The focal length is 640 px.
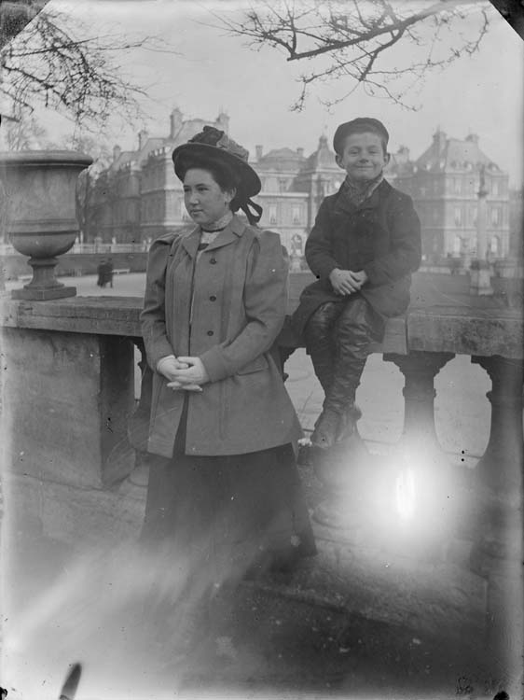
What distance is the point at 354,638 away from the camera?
8.57ft

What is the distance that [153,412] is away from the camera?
9.11 ft

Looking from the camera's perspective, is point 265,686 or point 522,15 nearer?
point 522,15

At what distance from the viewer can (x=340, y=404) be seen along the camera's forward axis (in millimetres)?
2594

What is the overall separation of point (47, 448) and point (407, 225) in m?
2.16

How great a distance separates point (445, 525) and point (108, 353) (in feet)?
5.83

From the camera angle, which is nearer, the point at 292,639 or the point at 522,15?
the point at 522,15

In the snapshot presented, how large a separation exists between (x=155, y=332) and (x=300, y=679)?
4.99ft

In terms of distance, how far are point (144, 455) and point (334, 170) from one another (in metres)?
1.67

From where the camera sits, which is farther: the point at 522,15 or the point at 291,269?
the point at 291,269

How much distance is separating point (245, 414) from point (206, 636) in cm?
99

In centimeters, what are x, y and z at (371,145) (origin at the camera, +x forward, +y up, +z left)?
(251, 80, -43)

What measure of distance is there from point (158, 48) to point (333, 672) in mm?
2654

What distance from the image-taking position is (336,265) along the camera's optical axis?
256 cm

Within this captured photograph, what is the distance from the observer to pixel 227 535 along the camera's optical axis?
2.82 m

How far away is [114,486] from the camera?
11.0ft

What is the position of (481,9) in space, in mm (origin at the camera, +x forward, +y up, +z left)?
(2334, 1239, -800)

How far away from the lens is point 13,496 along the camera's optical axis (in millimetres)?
3410

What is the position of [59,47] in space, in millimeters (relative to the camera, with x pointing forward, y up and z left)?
(2885, 1363, 913)

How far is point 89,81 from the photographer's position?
2.89m

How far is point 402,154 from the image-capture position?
250cm
